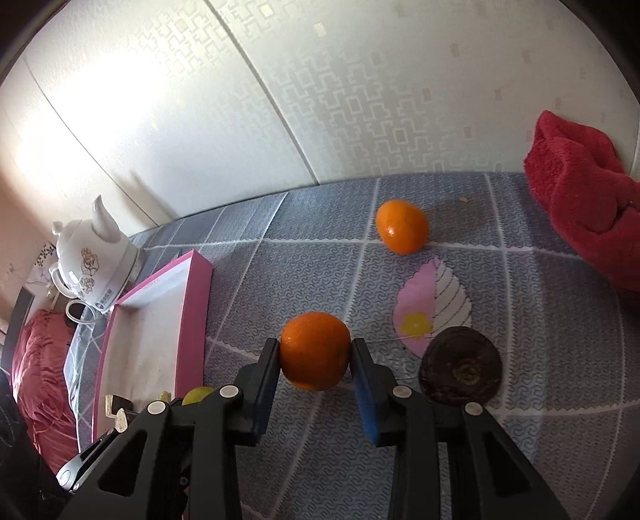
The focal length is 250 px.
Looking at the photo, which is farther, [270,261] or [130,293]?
[130,293]

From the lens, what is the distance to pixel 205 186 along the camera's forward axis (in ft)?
1.003

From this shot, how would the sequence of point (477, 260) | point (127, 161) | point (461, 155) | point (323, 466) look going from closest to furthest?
point (323, 466), point (477, 260), point (461, 155), point (127, 161)

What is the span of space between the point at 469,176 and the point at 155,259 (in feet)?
1.411

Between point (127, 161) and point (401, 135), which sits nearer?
point (401, 135)

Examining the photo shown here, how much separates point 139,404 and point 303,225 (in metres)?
0.252

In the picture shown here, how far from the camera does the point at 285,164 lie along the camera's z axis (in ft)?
0.809

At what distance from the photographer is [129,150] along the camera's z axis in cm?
26.1

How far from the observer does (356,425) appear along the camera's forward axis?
0.115m

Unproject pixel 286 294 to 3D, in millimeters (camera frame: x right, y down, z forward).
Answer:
(-21, 11, 185)

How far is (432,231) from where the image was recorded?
16.2 centimetres

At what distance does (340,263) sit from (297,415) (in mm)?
109

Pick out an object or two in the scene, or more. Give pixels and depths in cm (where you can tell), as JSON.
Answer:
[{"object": "red cloth", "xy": [580, 192]}, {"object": "dark round fruit", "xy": [460, 366], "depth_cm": 9.2}]

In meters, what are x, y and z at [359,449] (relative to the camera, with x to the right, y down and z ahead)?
(0.024, 0.090, 0.106)

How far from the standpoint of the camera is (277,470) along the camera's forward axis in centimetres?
11.4

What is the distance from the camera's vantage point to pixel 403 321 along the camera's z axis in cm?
13.7

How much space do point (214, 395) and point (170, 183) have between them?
0.361 meters

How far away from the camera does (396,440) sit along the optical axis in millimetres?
63
